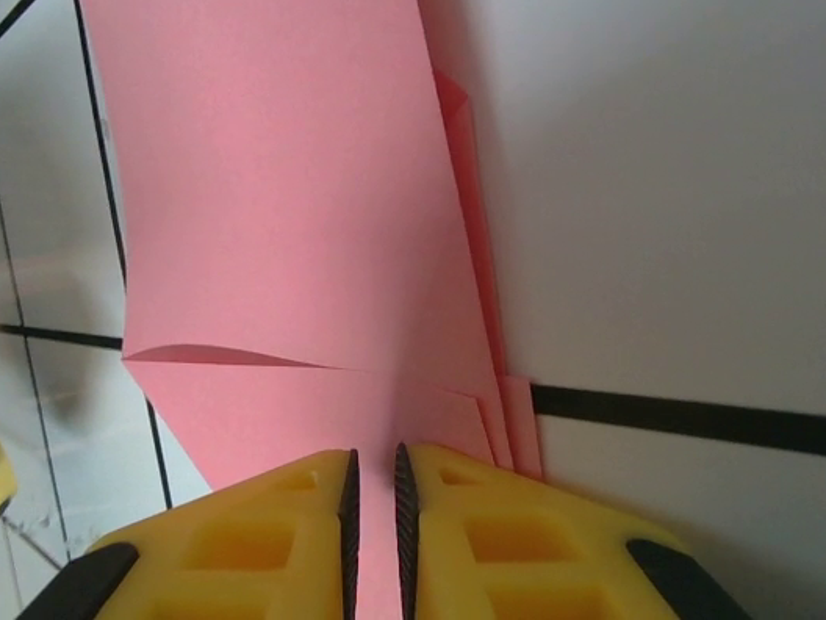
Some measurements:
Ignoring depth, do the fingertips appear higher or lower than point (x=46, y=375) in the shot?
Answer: In the shot, the fingertips appear lower than point (x=46, y=375).
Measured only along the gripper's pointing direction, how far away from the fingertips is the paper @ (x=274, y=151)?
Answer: 3.5 cm in the pointing direction.
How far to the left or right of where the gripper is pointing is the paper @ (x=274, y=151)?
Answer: 1.8 cm to the left.
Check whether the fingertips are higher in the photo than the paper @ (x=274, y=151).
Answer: No.
